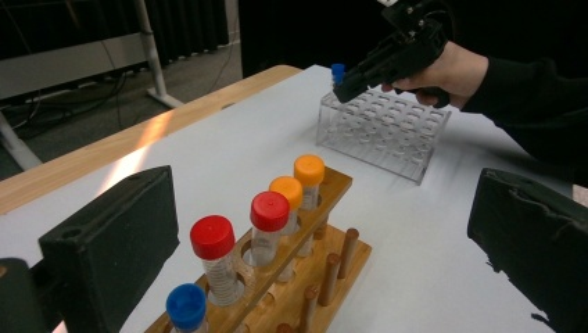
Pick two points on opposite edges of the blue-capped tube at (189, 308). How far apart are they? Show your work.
True size ≈ 1.8 cm
Edge pixels: (167, 308), (205, 308)
Apparent size = 205 - 167 = 38 px
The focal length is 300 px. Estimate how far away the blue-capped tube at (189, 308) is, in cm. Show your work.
Distance = focal length × true size / apparent size = 300 × 1.8 / 38 = 14.2 cm
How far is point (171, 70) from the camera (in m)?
2.231
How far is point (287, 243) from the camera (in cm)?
20.0
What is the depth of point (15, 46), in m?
1.564
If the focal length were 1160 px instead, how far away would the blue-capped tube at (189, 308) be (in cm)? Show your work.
Distance = focal length × true size / apparent size = 1160 × 1.8 / 38 = 54.9 cm
